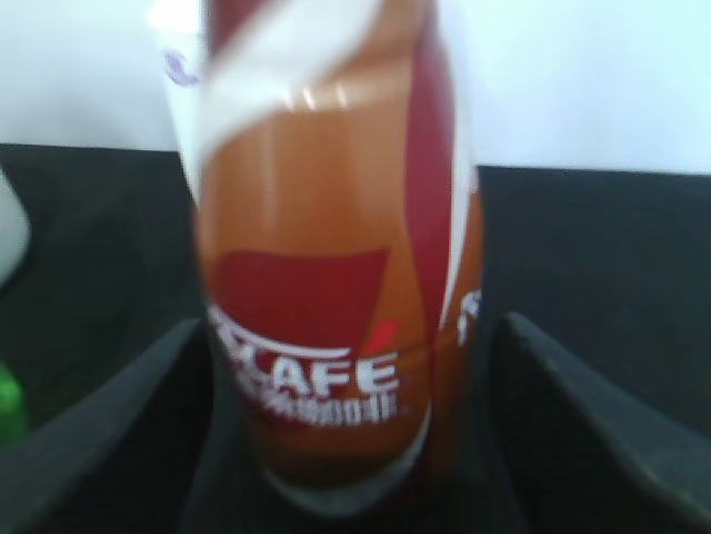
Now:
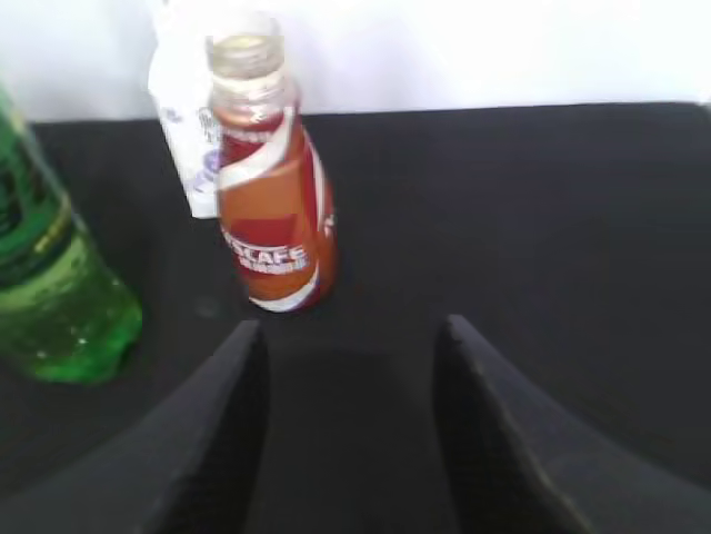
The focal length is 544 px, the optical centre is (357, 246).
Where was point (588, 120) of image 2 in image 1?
out of view
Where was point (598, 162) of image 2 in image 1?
out of view
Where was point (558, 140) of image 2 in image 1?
out of view
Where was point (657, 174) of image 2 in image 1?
out of view
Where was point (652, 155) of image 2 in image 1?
out of view
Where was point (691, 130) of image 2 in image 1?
out of view
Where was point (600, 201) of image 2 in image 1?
out of view
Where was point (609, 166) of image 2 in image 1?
out of view
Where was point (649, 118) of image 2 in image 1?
out of view
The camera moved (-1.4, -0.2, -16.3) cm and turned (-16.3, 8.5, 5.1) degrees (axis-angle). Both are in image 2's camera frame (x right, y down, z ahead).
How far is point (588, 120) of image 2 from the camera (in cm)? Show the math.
In image 1: out of view, so can't triangulate
Depth ≈ 41.0 cm
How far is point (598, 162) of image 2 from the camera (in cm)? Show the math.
In image 1: out of view, so can't triangulate
Depth ≈ 38.5 cm
